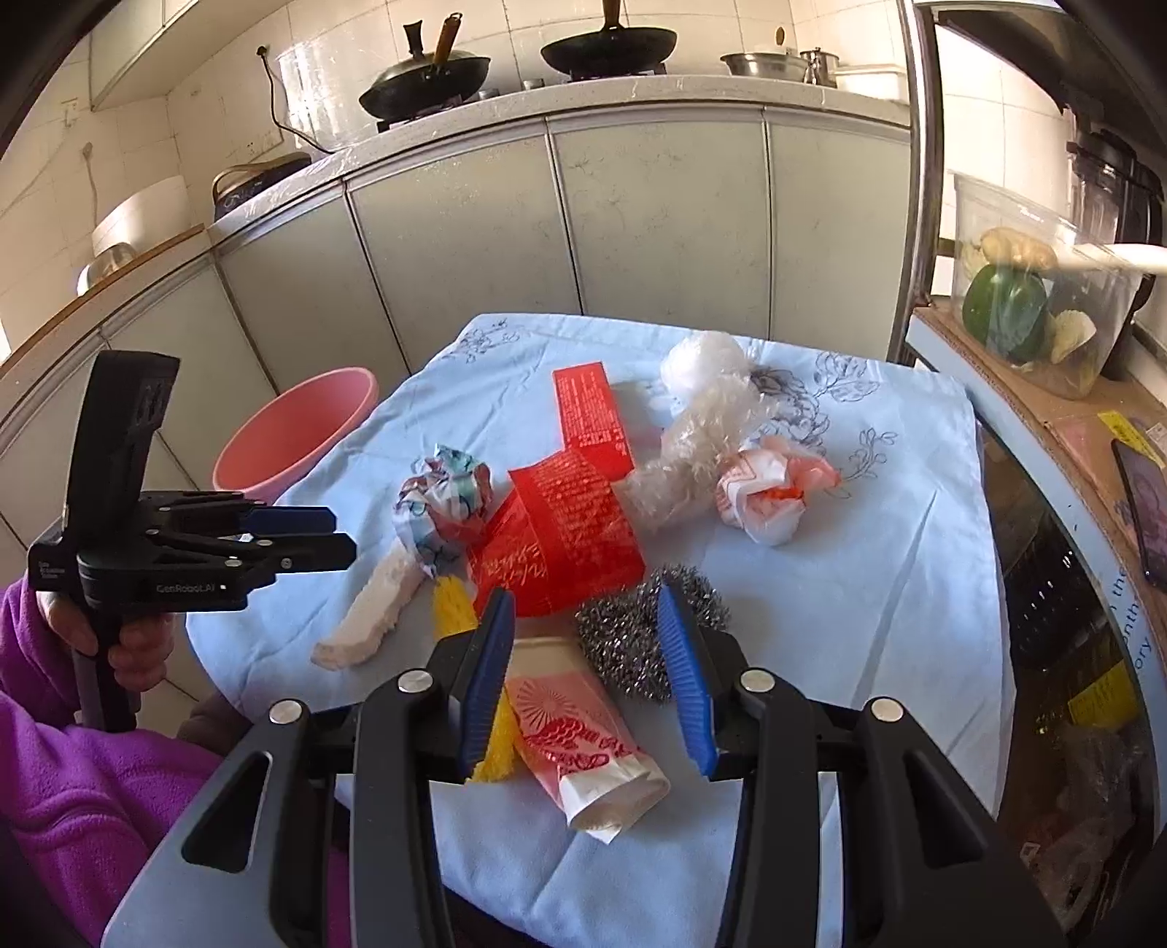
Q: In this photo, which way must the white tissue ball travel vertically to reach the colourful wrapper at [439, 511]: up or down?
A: down
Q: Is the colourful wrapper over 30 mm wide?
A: yes
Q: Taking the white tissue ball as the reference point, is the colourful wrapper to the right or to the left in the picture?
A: left
